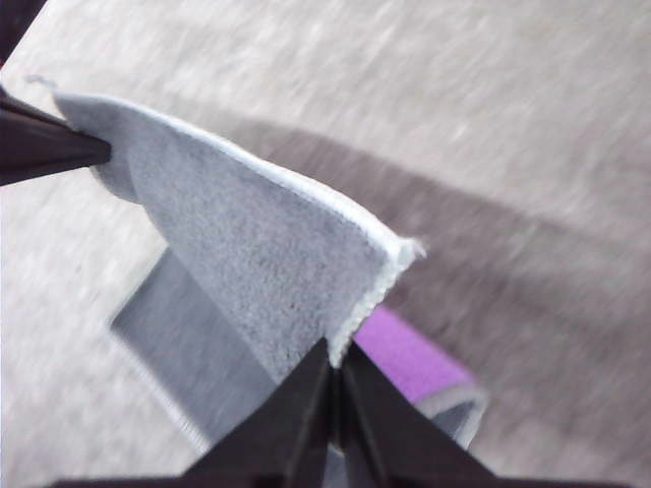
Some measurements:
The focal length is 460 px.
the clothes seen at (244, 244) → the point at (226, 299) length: 1.4 in
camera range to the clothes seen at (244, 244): 7.0 in
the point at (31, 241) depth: 16.8 in
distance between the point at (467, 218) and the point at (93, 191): 13.0 in
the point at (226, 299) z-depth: 7.9 in
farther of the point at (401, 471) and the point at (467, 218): The point at (467, 218)
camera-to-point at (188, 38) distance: 16.4 in
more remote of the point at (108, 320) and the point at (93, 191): The point at (93, 191)
